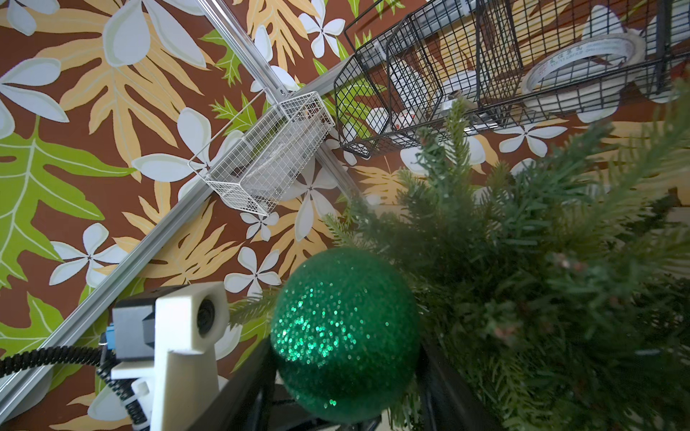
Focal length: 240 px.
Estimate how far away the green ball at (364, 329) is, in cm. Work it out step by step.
True span ≈ 5.1 cm
Opposite edges: (275, 356), (418, 314)
Span in pixels = √((418 − 275)² + (356 − 314)²) = 149 px
Depth = focal length × true span / span in pixels = 240 × 5.1 / 149 = 8.2 cm
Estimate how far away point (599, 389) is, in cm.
10.8
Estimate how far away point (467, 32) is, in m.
0.342
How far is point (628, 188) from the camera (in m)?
0.106
